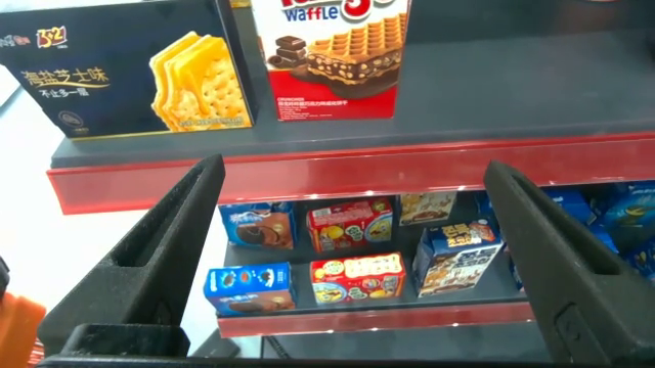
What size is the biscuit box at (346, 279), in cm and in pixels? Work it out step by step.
True span: about 13.8 cm
Endpoints: (312, 283), (405, 273)
Apparent span = sqrt((405 - 312)^2 + (283 - 273)^2) = 94 px
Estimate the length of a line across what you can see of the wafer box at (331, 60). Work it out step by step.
True span: about 9.3 cm
Endpoints: (264, 60), (401, 60)
Apparent span = 401 - 264 = 137 px
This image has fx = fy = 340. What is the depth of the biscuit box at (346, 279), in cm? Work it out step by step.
Distance = focal length * true span / apparent span = 340 * 13.8 / 94 = 49.9 cm
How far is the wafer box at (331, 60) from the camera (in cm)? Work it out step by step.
Distance = focal length * true span / apparent span = 340 * 9.3 / 137 = 23.1 cm
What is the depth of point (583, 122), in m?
0.252
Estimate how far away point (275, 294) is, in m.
0.494
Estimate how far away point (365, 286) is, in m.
0.512
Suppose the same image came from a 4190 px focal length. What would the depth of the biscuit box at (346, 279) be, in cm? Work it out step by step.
Distance = focal length * true span / apparent span = 4190 * 13.8 / 94 = 615.1 cm
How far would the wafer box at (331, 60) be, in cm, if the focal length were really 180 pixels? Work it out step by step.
Distance = focal length * true span / apparent span = 180 * 9.3 / 137 = 12.2 cm
